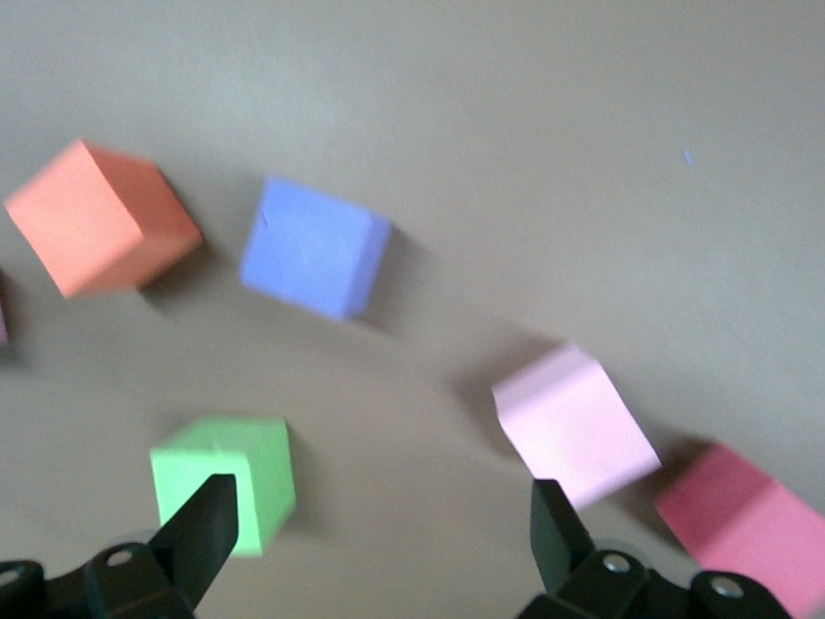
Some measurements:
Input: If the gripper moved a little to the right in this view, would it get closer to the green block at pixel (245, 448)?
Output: No
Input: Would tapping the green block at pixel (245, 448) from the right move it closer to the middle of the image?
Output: No
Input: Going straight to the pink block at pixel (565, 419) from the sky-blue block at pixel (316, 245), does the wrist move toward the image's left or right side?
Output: Right
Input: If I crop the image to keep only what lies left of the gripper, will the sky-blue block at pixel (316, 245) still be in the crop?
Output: Yes
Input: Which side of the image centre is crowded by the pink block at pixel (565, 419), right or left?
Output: Right
